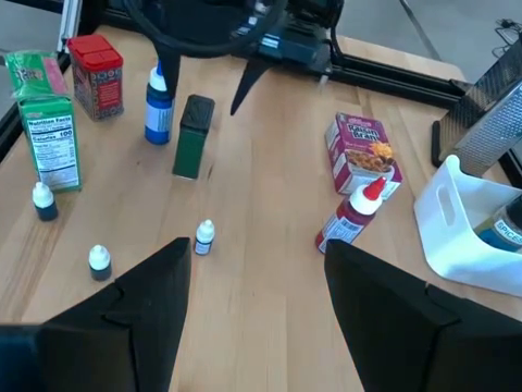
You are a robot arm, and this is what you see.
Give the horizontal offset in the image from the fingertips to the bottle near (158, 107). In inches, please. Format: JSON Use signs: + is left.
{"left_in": 3.7}

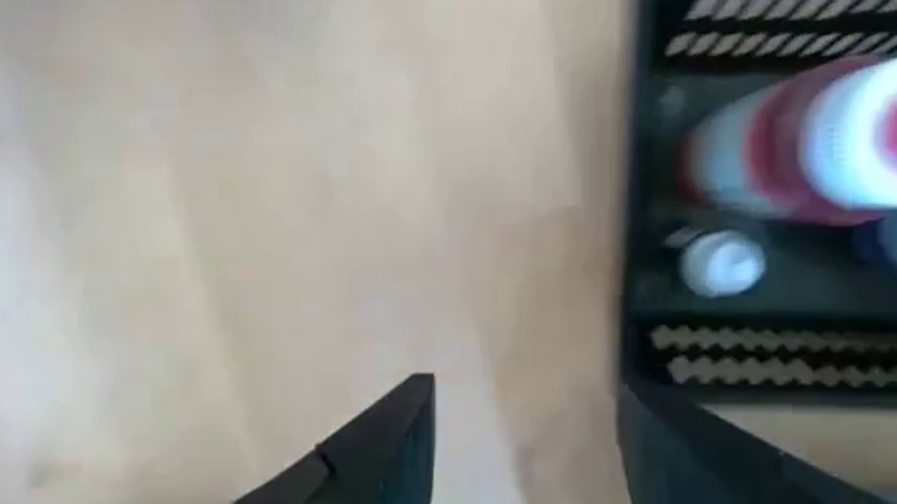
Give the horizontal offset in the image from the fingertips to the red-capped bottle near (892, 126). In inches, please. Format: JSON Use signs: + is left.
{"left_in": -2.5}

